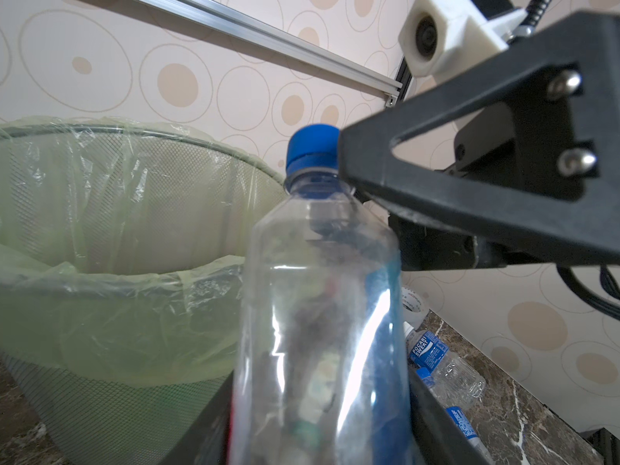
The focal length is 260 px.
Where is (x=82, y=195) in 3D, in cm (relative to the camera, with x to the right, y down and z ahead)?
(-24.1, -3.6, 28.8)

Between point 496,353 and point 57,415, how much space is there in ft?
2.602

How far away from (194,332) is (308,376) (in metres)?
0.104

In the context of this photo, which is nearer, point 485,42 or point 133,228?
point 485,42

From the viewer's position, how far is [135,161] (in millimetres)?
318

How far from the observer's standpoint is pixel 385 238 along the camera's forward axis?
80 mm

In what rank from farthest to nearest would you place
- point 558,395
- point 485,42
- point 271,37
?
1. point 558,395
2. point 271,37
3. point 485,42

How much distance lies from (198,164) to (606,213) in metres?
0.370

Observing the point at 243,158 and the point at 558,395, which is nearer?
the point at 243,158

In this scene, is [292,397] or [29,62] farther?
[29,62]

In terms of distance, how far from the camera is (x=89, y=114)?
1.219 ft

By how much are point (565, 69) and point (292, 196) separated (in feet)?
0.276

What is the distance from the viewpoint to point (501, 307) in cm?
60.4

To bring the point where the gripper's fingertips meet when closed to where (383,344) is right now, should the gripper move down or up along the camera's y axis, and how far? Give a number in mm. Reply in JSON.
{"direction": "up", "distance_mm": 22}

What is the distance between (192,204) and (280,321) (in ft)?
1.099

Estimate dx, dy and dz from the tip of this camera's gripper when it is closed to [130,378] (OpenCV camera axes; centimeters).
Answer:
(-10.8, 2.8, 6.1)

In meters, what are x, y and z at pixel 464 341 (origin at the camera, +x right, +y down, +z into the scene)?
(0.362, 0.240, 0.592)

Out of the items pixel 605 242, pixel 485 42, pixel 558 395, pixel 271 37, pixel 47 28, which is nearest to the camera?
pixel 605 242

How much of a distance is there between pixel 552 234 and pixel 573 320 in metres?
0.684

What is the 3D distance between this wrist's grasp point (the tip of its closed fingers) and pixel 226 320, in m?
0.080

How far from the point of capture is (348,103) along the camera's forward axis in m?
0.644

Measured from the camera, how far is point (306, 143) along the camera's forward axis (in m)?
0.104

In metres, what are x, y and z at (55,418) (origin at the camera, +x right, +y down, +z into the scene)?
(-0.208, 0.143, 0.224)

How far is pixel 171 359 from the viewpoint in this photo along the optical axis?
150 millimetres

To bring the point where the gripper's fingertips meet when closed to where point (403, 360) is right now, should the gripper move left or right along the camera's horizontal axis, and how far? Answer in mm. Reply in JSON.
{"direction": "right", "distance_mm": 23}

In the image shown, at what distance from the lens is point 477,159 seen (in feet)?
0.386

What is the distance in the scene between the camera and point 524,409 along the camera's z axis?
1.584ft
